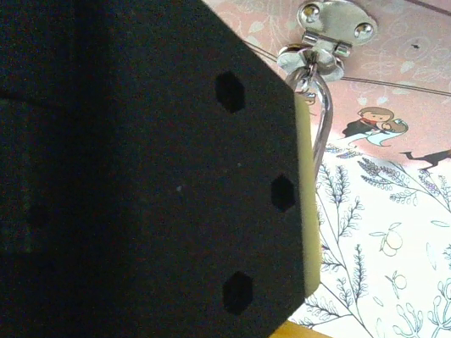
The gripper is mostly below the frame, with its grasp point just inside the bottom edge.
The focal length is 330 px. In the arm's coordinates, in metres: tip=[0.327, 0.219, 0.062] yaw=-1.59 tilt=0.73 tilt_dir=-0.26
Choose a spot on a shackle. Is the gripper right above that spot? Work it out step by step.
Shackle: at (326, 109)
Going straight down, the gripper lands at: (218, 317)
Offset right in the picture: about 0.035 m
Offset up in the picture: about 0.076 m
Picture right, in the arm's axes = (cos(yaw), sin(yaw)) = (cos(-1.59), sin(-1.59)) = (-0.019, -1.000)
Picture up, in the arm's axes = (-sin(yaw), cos(yaw)) = (1.000, -0.019)
Move = offset right * picture right + offset up * picture up = 0.035 * (-0.019, -1.000) + 0.076 * (1.000, -0.019) = (0.075, -0.036) m
Goal = tip + move = (0.327, 0.219) + (0.075, -0.036) = (0.402, 0.183) m
Distance to move = sqrt(0.075^2 + (-0.036)^2) = 0.083 m
Lined up (within 0.02 m)? 0.083 >= 0.02, so no
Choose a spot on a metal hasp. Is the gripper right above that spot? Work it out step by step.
Metal hasp: at (326, 25)
Going straight down, the gripper lands at: (218, 317)
Offset right in the picture: about 0.027 m
Offset up in the picture: about 0.096 m
Picture right, in the arm's axes = (cos(yaw), sin(yaw)) = (cos(-1.59), sin(-1.59)) = (-0.019, -1.000)
Picture up, in the arm's axes = (-sin(yaw), cos(yaw)) = (1.000, -0.019)
Move = offset right * picture right + offset up * picture up = 0.027 * (-0.019, -1.000) + 0.096 * (1.000, -0.019) = (0.095, -0.029) m
Goal = tip + move = (0.327, 0.219) + (0.095, -0.029) = (0.422, 0.190) m
Distance to move = sqrt(0.095^2 + (-0.029)^2) = 0.099 m
Lined up (within 0.02 m)? 0.099 >= 0.02, so no
